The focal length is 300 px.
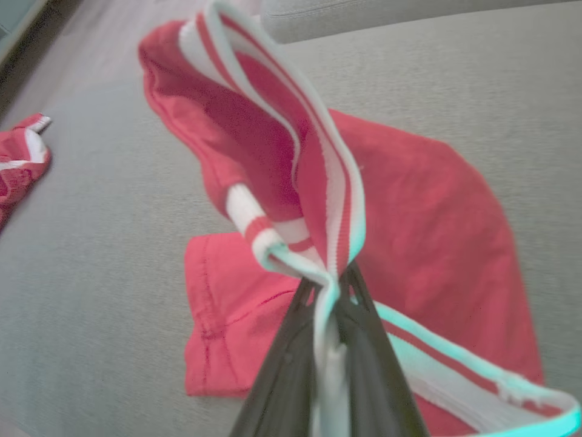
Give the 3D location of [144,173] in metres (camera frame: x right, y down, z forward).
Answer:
(-0.157, -0.048, 0.349)

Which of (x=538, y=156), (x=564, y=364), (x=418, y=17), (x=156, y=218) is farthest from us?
(x=418, y=17)

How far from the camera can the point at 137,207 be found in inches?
12.97

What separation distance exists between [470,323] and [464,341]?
0.035ft

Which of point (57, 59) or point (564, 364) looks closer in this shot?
point (564, 364)

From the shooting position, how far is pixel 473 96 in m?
0.228

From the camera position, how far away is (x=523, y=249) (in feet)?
0.554

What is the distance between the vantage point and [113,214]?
0.342 meters

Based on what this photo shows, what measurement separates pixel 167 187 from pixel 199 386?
194 millimetres

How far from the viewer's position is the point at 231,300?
0.727 ft

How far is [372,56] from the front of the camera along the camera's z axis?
29.5cm

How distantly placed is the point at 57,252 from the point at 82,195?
0.236 feet

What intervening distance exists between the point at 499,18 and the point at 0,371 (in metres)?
0.633

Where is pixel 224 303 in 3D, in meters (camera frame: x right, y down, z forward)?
(-0.048, 0.063, 0.223)

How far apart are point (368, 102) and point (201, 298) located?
21.5 cm

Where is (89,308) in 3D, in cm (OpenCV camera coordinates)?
(-19.6, 8.8, 30.7)

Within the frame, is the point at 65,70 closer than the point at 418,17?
No

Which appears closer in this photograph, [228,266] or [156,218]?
[228,266]

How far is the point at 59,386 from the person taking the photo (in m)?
0.295

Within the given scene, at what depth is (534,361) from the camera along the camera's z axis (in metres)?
0.142

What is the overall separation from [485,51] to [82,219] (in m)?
0.443

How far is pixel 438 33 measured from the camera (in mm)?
280

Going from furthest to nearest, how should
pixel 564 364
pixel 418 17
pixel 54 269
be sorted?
pixel 418 17 → pixel 54 269 → pixel 564 364
